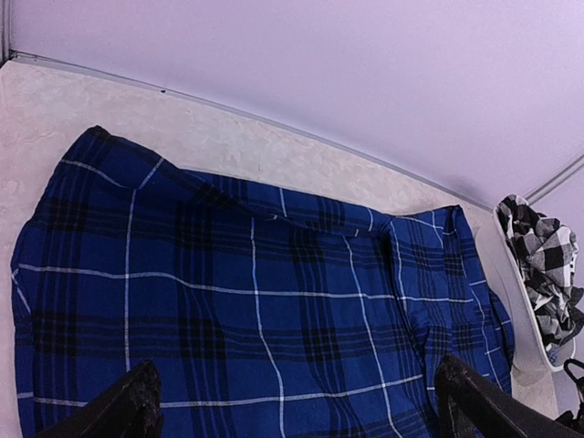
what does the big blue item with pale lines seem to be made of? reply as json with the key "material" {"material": "fabric"}
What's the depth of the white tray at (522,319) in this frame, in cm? 44.0 cm
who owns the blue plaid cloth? can't tell from the photo
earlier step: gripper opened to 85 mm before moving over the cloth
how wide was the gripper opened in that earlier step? it was opened to 85 mm.
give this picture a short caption blue plaid garment laid on a pale surface
